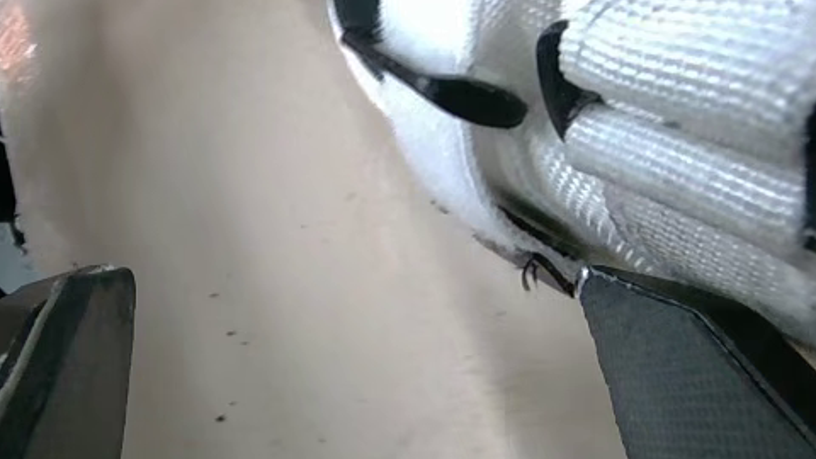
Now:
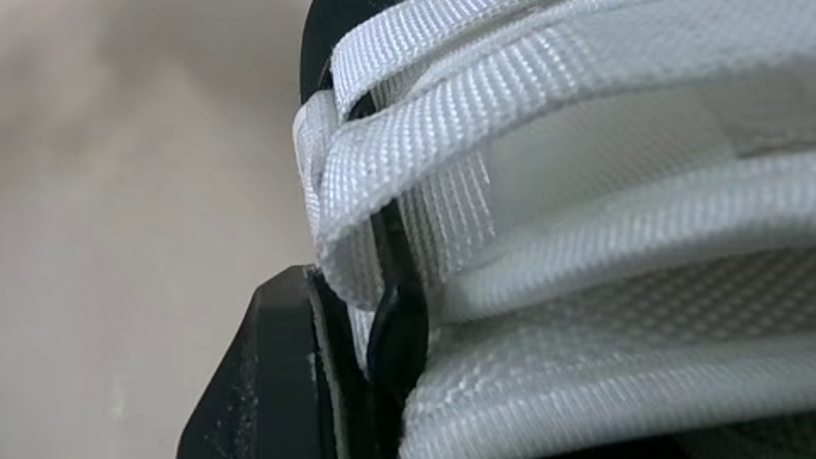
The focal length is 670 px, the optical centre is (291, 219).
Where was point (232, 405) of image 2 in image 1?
on the gripper
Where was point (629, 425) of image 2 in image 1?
out of view
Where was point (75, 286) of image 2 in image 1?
[301, 126]
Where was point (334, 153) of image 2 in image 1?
moved
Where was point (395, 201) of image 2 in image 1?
moved
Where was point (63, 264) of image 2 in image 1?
[279, 101]
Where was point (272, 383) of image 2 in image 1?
on the gripper
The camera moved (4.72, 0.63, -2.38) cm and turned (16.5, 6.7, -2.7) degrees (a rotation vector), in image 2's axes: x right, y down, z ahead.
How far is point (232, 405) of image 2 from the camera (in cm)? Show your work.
In image 1: it moves with the camera, so can't triangulate
Estimated depth ≈ 6.2 cm
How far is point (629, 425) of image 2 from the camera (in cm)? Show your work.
In image 1: out of view, so can't triangulate
Estimated depth ≈ 5.3 cm
